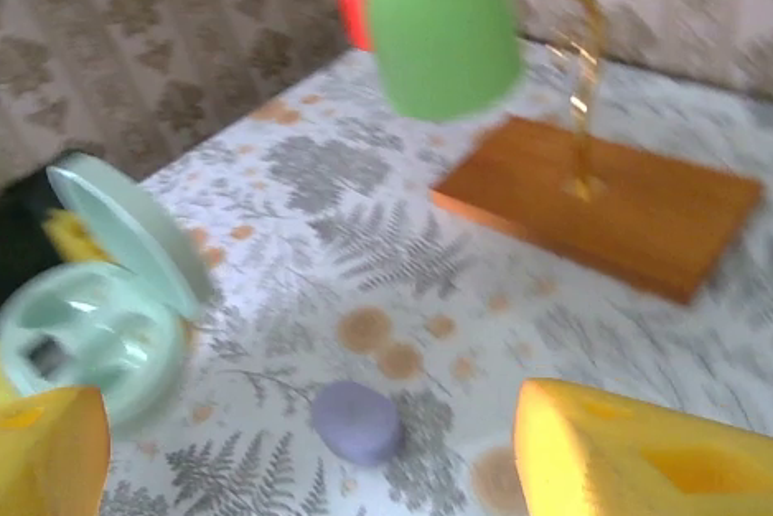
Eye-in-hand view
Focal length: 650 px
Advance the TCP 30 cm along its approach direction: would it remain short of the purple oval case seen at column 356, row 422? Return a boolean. false
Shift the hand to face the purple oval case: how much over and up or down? right by 3.3 cm / down by 23.2 cm
